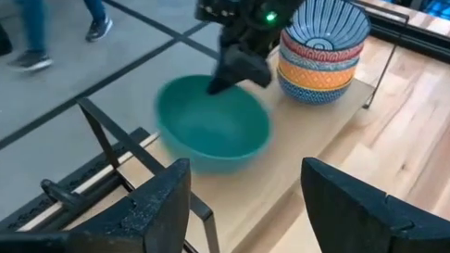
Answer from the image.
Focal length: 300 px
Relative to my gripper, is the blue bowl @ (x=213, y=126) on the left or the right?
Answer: left
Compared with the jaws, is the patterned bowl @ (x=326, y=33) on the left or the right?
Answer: right
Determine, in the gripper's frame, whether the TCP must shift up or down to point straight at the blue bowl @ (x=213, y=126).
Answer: down
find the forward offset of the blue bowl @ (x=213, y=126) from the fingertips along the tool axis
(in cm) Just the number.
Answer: 29.1
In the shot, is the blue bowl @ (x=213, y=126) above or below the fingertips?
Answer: above
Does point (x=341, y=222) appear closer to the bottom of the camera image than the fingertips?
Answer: yes
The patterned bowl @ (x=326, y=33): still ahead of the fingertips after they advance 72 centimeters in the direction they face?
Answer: no
